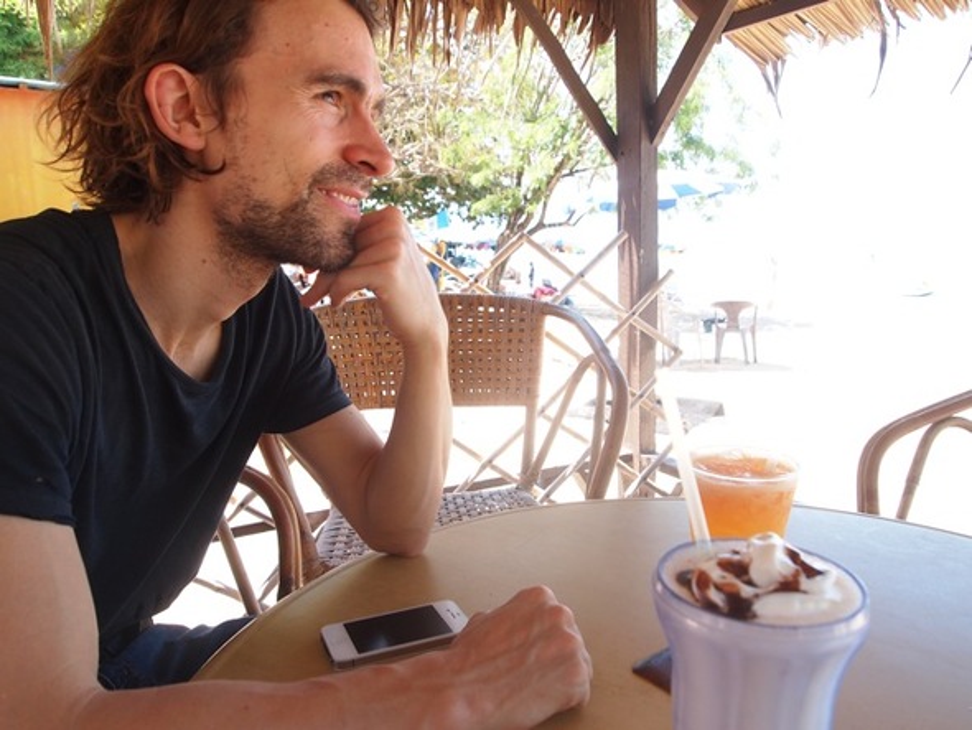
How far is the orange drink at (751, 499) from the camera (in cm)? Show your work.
Opposite edges: (695, 480), (797, 480)
Actual span parallel to the image plane ≈ 11.9 cm
Span in pixels = 797 − 695 = 102 px
Focal length ≈ 780 px
Depth = focal length × actual span / span in pixels = 780 × 11.9 / 102 = 91.0 cm
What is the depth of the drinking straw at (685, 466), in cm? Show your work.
Opposite edges: (659, 370), (702, 540)
Actual span parallel to the image plane ≈ 15.5 cm
Span in pixels = √((702 − 659)² + (540 − 370)²) = 175 px
Depth = focal length × actual span / span in pixels = 780 × 15.5 / 175 = 69.1 cm
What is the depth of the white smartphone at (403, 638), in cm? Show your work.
Opposite edges: (324, 648), (468, 618)
Actual span parallel to the image plane ≈ 15.2 cm
Span in pixels = √((468 − 324)² + (648 − 618)²) = 147 px
Depth = focal length × actual span / span in pixels = 780 × 15.2 / 147 = 80.7 cm
